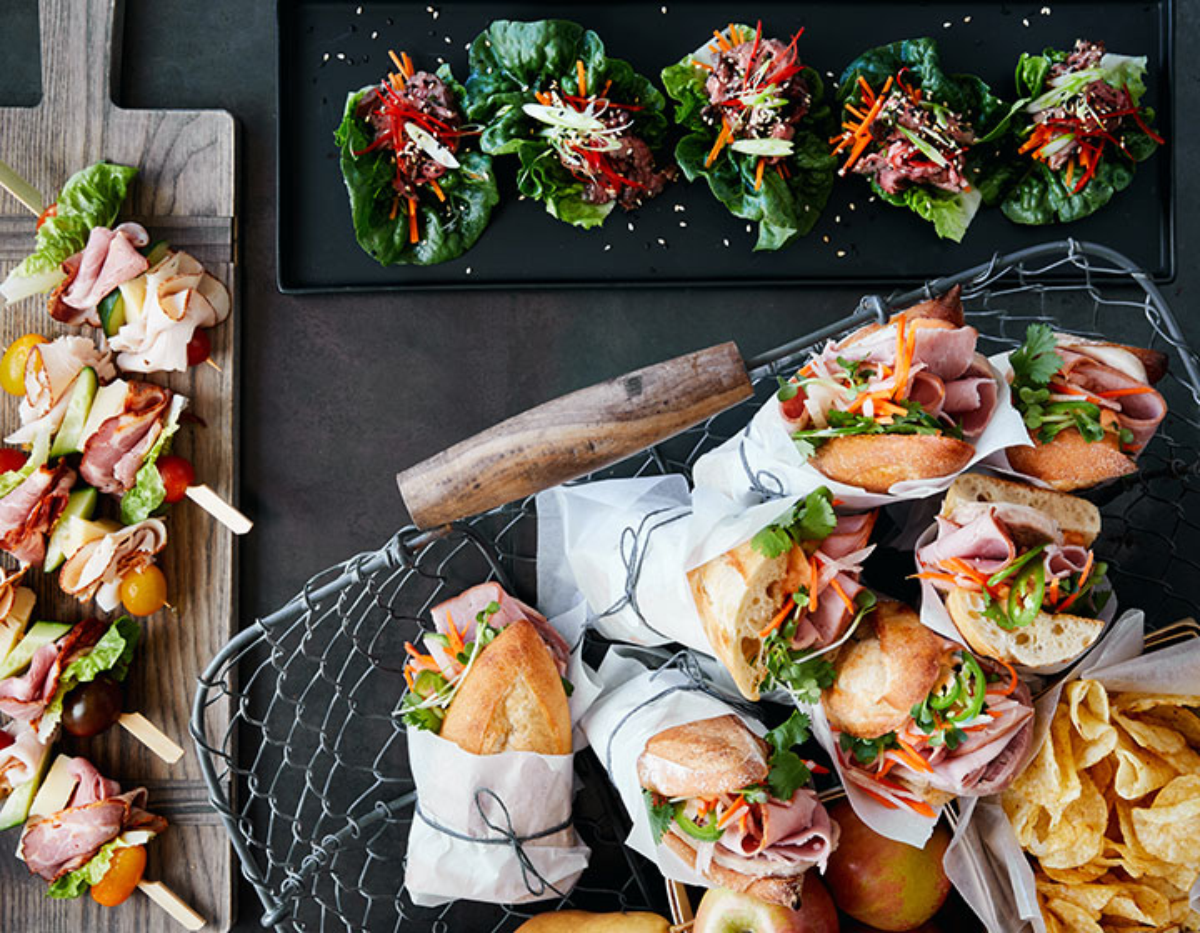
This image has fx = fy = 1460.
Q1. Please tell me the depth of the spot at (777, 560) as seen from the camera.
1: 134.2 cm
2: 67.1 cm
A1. 2

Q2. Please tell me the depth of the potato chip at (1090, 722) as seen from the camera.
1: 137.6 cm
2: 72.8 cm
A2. 2

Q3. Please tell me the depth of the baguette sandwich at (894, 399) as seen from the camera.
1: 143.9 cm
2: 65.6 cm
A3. 2

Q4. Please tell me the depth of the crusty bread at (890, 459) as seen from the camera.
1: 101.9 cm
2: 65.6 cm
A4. 2

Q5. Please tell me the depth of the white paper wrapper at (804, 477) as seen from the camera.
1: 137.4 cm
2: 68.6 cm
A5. 2

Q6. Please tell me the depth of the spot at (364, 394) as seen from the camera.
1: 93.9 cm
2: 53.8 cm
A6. 1

